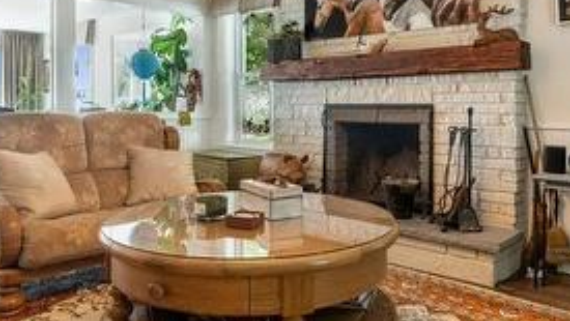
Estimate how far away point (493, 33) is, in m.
3.561
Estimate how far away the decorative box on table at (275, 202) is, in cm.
236.5
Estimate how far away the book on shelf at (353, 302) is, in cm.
221.1
